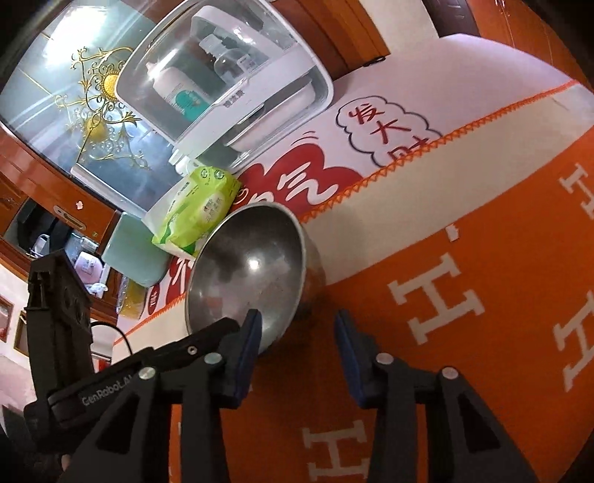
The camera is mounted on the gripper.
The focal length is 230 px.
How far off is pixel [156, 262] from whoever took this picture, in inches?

13.3 in

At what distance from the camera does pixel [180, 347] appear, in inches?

4.1 in

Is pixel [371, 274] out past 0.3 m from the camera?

no

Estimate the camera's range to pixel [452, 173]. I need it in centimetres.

13.8 cm

